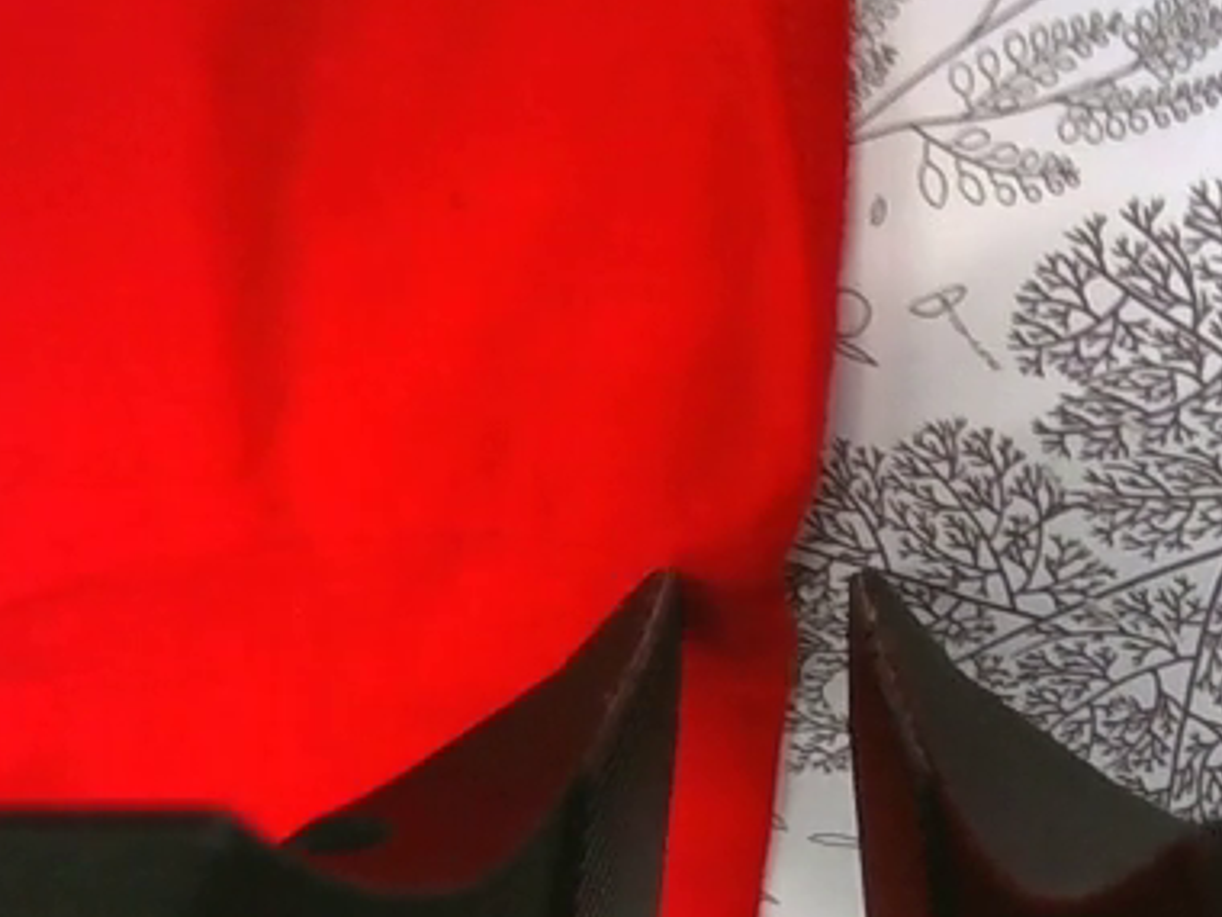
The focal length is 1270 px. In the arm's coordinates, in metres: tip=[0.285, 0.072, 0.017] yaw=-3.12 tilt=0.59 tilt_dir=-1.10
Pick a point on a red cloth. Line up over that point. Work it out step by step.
Red cloth: pixel (297, 62)
Spot straight below the gripper: (776, 578)
Offset right in the picture ≈ -0.059 m
Offset up in the picture ≈ 0.059 m
Picture right, in the arm's axes = (cos(yaw), sin(yaw)) = (cos(-3.12), sin(-3.12)) = (-1.000, -0.022)
Picture up, in the arm's axes = (-sin(yaw), cos(yaw)) = (0.022, -1.000)
Move = offset right * picture right + offset up * picture up = -0.059 * (-1.000, -0.022) + 0.059 * (0.022, -1.000) = (0.060, -0.058) m
Target = tip + move = (0.285, 0.072) + (0.060, -0.058) = (0.345, 0.014) m
Distance to move = sqrt(0.060^2 + (-0.058)^2) = 0.083 m
Already lined up (within 0.02 m)? 0.083 >= 0.02, so no
